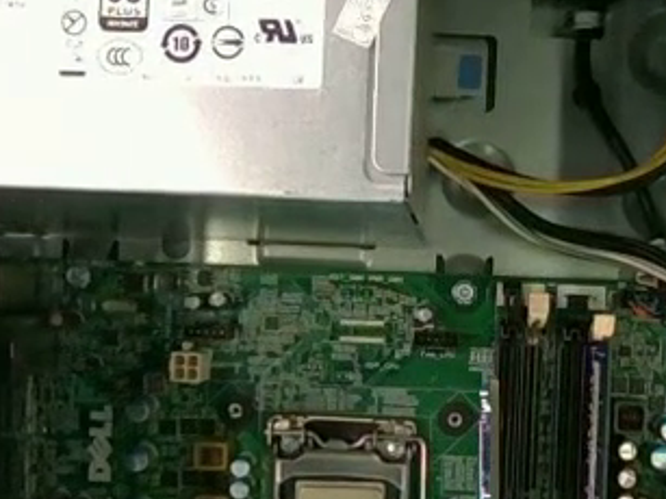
[request] How far off is the spot at (x=257, y=111) from whoever took this picture? I need it in m. Return JSON.
[reply] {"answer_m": 0.155}
[request] The spot at (x=487, y=66) from the spot at (x=257, y=111), distance? I need it in m. Return JSON.
[reply] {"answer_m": 0.166}
[request] how much deeper in the frame is the spot at (x=571, y=27) than the spot at (x=133, y=66)
I need it in m. Return JSON.
[reply] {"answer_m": 0.139}
[request] Compute the depth of the spot at (x=239, y=480) in camera coordinates. I need it in m. Return JSON.
[reply] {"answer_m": 0.292}
[request] Camera distance of the spot at (x=612, y=489)? I need it in m. Return JSON.
[reply] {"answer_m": 0.272}
[request] Give me the range from the camera to the spot at (x=443, y=53). I need it in m. Return JSON.
[reply] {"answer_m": 0.304}
[request] the depth at the spot at (x=487, y=66)? I need it in m. Return JSON.
[reply] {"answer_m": 0.302}
